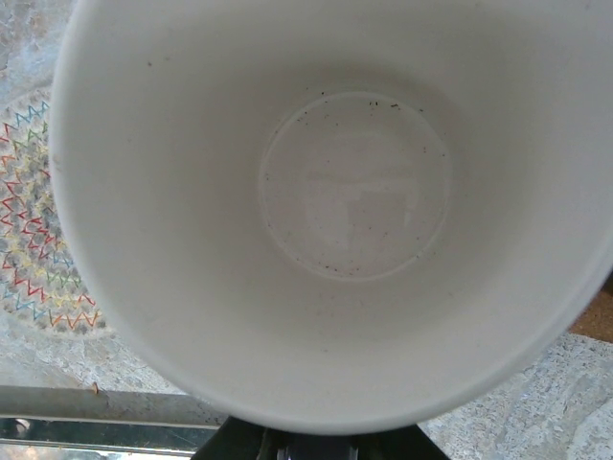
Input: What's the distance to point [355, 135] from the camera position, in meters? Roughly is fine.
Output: about 0.13 meters
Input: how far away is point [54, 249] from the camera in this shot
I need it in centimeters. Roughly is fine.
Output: about 16 centimeters
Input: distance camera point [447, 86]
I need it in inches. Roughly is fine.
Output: about 4 inches
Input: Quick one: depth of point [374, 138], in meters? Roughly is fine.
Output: about 0.13 meters
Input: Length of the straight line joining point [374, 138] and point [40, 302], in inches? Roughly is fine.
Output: about 6 inches
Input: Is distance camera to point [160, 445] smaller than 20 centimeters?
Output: yes
